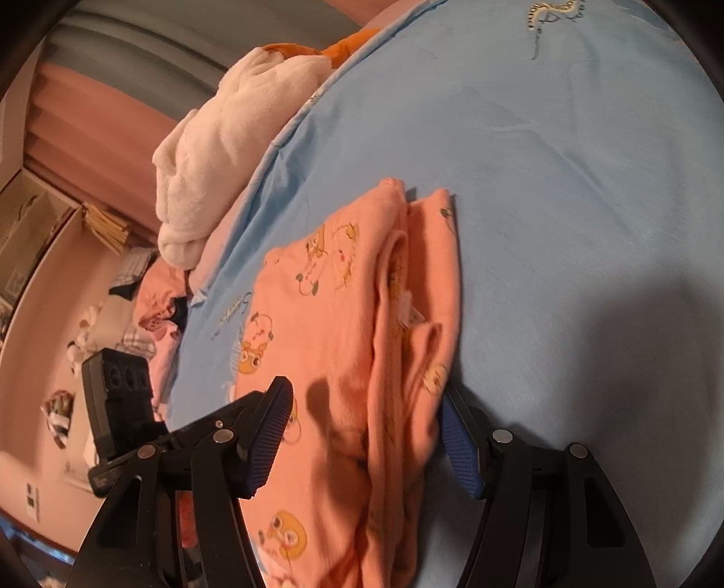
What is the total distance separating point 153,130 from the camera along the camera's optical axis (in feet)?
2.697

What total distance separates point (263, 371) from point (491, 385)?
0.144 m

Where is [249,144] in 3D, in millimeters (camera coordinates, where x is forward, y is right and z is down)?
(375, -184, -274)

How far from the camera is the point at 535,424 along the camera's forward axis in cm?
7.3

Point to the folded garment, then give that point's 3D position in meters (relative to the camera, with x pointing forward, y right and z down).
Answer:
(344, 317), at (0.116, -0.007, 0.003)

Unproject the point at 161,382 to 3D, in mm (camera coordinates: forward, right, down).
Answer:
(646, -582, 209)

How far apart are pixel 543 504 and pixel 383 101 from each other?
0.330m

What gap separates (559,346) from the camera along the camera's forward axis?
0.077 meters

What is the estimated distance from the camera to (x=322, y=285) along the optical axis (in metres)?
0.158

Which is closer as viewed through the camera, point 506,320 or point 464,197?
point 506,320

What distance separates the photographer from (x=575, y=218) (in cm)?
8.5

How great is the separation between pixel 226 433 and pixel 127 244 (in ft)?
6.587

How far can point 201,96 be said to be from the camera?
2.565 ft

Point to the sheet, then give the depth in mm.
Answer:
(566,158), 93 mm

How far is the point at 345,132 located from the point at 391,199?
0.675 ft

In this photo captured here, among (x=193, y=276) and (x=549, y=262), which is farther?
(x=193, y=276)

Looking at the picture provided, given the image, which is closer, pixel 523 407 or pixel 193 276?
pixel 523 407

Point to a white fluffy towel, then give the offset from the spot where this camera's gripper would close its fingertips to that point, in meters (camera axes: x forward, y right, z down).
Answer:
(217, 149), offset (0.235, -0.239, -0.304)

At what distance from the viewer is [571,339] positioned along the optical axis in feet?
0.244

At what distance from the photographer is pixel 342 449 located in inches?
3.96
